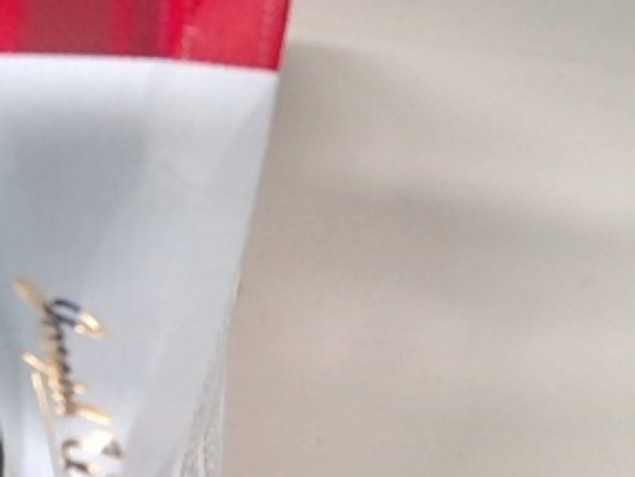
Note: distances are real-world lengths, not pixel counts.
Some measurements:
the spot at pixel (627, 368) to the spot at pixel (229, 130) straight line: 24.3 cm
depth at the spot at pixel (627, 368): 31.1 cm
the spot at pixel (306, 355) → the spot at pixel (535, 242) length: 8.4 cm
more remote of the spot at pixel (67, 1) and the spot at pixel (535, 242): The spot at pixel (535, 242)
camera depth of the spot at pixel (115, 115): 9.7 cm
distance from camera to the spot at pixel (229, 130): 10.5 cm
